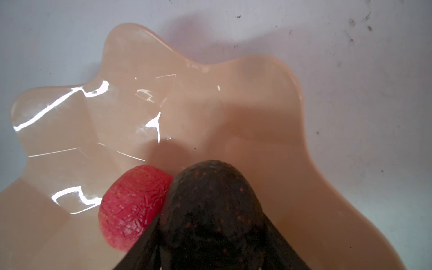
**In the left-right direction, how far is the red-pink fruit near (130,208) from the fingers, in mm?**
49 millimeters left

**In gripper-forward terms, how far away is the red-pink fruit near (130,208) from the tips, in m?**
0.007 meters

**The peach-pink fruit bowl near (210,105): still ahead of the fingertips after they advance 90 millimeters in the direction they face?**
no

